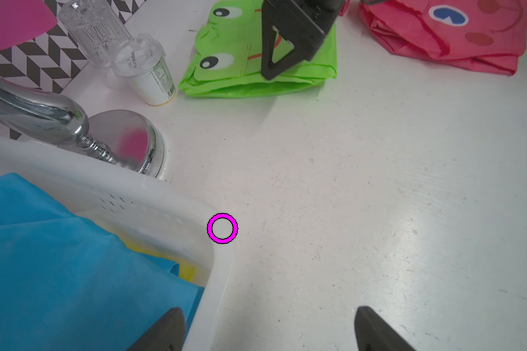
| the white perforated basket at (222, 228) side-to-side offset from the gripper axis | 0.8 in left |
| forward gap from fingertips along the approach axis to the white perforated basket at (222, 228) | 1.9 in |
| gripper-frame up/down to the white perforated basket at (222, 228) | 0.2 in up |
